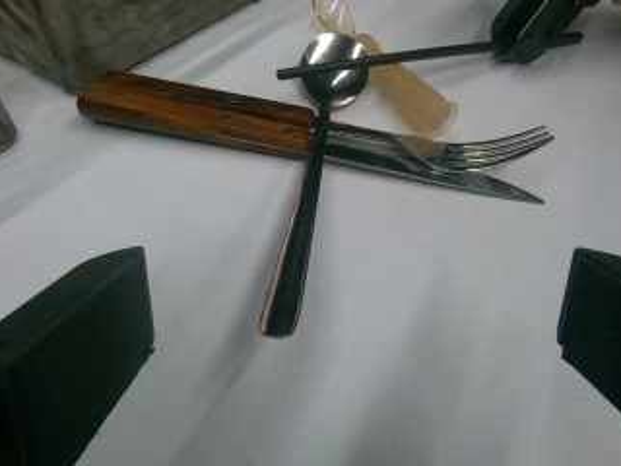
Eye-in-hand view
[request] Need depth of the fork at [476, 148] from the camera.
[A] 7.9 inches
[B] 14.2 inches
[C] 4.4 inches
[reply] A
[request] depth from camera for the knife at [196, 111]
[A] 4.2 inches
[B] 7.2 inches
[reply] B
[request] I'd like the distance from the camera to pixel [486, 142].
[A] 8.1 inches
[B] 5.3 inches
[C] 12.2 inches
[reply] A
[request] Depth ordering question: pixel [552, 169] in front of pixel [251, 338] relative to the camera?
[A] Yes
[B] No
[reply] B
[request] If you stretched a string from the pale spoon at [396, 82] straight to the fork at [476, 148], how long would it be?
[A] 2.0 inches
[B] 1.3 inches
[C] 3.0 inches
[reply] A
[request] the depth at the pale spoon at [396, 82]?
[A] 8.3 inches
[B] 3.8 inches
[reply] A
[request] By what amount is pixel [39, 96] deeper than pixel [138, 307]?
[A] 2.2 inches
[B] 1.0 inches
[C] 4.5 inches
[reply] C
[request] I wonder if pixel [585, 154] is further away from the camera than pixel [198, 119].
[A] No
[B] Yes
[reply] B
